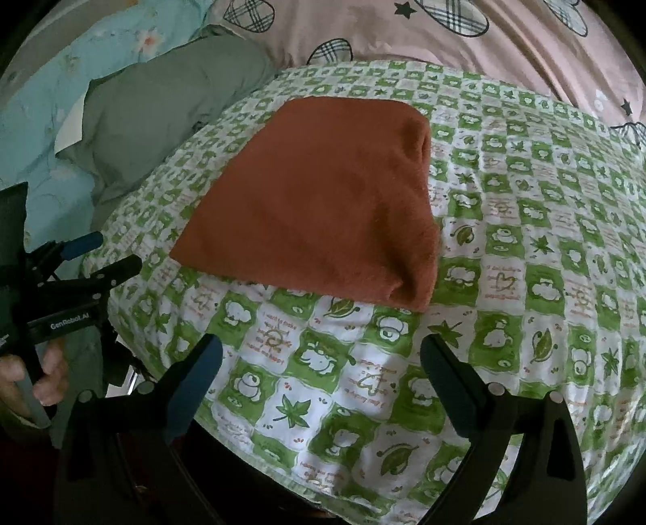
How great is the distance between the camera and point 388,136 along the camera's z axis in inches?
9.59

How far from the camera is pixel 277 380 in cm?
16.8

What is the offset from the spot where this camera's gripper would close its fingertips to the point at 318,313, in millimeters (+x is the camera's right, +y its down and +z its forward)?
(-3, 0, 62)

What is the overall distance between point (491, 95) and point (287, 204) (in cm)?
46.3

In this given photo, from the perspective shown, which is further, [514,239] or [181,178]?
[181,178]

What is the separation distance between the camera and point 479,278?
0.562 ft

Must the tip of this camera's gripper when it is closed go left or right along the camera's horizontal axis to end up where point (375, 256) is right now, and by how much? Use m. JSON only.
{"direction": "right", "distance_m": 0.038}

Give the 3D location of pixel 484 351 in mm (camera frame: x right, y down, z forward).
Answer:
(112, 58, 136)

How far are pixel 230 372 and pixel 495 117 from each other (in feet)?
1.621

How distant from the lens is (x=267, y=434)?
0.152m

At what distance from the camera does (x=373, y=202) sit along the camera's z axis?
0.625 feet

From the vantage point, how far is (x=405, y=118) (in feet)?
0.838

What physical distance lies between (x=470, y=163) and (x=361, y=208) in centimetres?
19.5

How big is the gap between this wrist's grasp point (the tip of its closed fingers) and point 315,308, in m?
0.065

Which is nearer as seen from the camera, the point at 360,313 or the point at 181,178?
the point at 360,313

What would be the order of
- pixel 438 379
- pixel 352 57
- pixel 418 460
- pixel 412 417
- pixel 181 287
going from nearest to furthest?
pixel 438 379, pixel 418 460, pixel 412 417, pixel 181 287, pixel 352 57

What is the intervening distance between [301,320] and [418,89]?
0.446 m

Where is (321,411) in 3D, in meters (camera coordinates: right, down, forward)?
(0.001, 0.103, 0.156)

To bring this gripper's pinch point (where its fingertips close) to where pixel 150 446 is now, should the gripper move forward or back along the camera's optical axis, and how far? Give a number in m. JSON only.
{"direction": "back", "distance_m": 0.086}

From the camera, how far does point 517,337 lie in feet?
0.420

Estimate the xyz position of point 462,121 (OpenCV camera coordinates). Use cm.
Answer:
(22.3, -22.7, 29.4)

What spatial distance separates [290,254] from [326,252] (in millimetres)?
28

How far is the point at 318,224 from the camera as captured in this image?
19.4 centimetres

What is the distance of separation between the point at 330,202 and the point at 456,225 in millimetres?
124

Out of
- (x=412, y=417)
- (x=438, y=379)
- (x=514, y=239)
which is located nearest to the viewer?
(x=438, y=379)

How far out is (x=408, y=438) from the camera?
12.5 centimetres

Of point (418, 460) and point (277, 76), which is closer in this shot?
point (418, 460)
